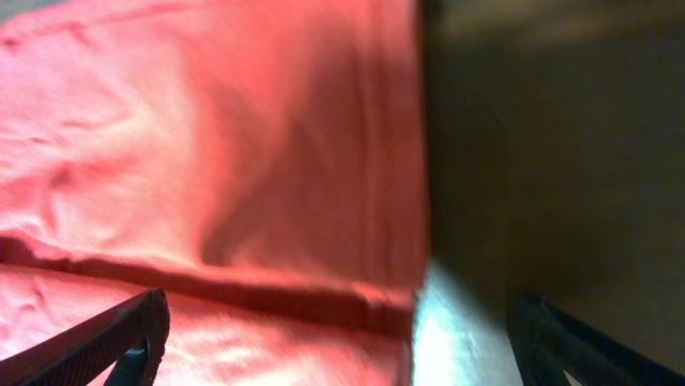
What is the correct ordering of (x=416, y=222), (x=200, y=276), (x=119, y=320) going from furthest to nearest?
1. (x=200, y=276)
2. (x=416, y=222)
3. (x=119, y=320)

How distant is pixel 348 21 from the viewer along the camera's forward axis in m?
0.097

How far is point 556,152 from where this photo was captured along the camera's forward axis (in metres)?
0.087

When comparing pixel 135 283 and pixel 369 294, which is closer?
pixel 369 294

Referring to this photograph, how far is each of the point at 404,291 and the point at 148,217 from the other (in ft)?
0.304

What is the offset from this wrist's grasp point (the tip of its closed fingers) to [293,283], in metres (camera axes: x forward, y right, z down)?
(0.016, -0.014, -0.006)

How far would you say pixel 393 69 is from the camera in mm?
95

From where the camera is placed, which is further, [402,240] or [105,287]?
[105,287]

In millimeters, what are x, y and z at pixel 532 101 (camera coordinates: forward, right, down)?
(87, 49, -23)

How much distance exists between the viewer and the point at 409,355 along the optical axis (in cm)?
10.5

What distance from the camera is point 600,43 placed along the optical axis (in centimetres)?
8.1

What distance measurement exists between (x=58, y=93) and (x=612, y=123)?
0.178 meters

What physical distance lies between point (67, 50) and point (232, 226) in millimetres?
90

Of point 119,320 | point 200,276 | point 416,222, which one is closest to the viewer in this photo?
point 119,320

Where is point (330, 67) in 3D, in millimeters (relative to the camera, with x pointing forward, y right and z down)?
(101, -3, -36)

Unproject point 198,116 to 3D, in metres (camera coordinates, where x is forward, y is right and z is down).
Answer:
(0.115, -0.047, -0.025)

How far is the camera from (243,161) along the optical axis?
0.372 feet

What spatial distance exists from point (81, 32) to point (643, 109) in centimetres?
17.4

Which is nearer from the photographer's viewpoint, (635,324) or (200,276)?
(635,324)

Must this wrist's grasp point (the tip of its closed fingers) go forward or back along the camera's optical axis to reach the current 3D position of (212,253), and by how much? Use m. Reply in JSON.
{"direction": "forward", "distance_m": 0.024}

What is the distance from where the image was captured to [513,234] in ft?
0.303

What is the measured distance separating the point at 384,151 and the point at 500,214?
0.035 m

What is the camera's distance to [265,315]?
115mm

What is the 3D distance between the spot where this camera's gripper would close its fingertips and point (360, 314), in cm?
1.4

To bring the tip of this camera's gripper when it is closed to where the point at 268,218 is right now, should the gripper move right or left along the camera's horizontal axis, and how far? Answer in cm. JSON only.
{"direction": "left", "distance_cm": 2.3}

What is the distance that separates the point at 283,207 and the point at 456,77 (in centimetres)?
6.3

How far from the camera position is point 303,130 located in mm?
106
